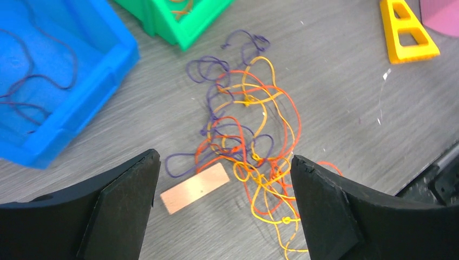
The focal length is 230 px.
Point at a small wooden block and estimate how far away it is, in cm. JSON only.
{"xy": [198, 186], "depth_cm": 25.9}
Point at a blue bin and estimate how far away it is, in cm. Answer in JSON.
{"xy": [48, 27], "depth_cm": 27.6}
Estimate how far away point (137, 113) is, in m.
0.28
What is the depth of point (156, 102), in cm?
28.6
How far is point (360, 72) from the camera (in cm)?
37.1
